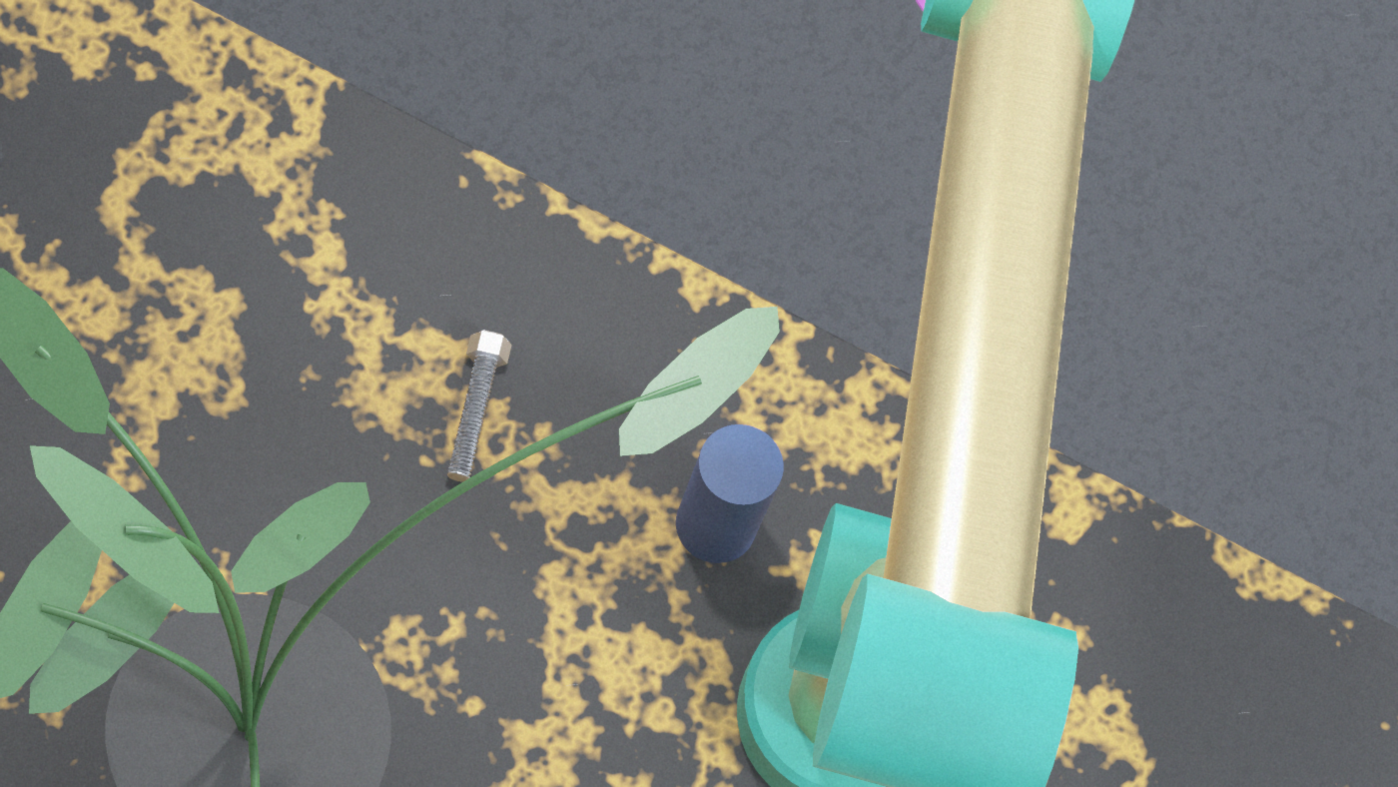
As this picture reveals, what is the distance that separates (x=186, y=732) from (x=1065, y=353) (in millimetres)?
1281

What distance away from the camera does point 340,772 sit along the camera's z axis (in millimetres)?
1701

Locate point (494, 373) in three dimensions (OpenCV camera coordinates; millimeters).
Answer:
(-105, -10, 1908)

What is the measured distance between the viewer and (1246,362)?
2.874 m

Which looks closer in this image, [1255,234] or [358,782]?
[358,782]

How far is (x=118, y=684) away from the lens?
1.702m

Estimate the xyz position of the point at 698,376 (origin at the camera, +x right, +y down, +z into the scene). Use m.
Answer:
(0.000, -0.007, 1.487)

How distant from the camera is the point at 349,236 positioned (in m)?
1.924

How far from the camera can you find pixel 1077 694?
188.7cm

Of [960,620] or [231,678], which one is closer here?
[960,620]

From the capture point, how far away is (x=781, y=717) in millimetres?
1825

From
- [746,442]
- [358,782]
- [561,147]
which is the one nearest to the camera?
[358,782]

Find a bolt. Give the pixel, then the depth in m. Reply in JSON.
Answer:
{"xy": [485, 364], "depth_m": 1.894}

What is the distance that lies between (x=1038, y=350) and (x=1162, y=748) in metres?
0.413

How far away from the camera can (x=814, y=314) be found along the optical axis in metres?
2.840

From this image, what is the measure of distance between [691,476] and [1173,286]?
1121mm

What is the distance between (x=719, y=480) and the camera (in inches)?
71.13

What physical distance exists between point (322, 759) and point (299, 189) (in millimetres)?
357
